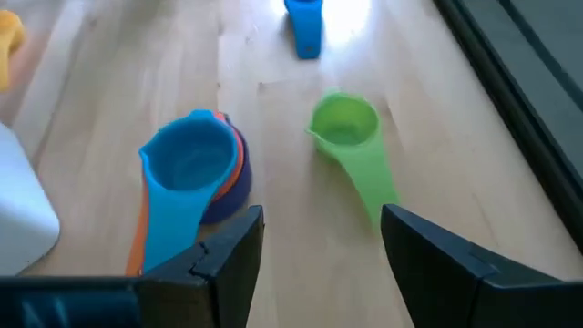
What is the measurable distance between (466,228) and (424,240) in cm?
21.3

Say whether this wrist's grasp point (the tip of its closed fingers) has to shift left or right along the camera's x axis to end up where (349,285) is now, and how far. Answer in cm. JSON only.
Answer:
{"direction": "right", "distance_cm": 3.4}

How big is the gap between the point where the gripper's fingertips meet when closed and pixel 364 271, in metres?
0.153

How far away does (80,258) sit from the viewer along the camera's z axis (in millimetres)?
252

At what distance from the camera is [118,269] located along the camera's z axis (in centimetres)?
24.6

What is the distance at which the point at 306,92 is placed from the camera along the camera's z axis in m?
0.336

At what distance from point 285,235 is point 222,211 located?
58mm

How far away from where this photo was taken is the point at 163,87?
348 millimetres

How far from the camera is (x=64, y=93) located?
1.147 ft

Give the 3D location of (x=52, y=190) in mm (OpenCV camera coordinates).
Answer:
(-235, 25, 285)

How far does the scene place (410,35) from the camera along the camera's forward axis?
378 millimetres

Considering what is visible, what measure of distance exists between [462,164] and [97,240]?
343mm

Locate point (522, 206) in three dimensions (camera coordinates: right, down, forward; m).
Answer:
(0.204, 0.037, 0.259)

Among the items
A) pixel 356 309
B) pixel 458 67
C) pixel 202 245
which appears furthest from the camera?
pixel 458 67

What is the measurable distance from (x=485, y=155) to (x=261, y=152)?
8.65 inches

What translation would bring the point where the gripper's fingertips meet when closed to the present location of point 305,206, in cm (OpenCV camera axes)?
(0.1, 1.9, 15.9)

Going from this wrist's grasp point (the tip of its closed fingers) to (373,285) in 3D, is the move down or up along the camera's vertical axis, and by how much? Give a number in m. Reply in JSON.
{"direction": "down", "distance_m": 0.077}

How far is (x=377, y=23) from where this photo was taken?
0.392 meters

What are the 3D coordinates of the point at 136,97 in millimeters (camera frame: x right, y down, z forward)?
(-183, -78, 341)

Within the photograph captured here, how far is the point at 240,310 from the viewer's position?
0.251ft

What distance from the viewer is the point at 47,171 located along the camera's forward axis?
0.296 metres

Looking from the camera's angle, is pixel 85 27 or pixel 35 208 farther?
pixel 85 27

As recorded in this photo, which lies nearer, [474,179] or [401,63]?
[474,179]

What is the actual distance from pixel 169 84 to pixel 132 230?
0.178 metres

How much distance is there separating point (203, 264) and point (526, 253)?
0.916 ft

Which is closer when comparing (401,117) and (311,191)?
(311,191)

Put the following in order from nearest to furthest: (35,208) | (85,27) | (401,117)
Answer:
(35,208) → (401,117) → (85,27)
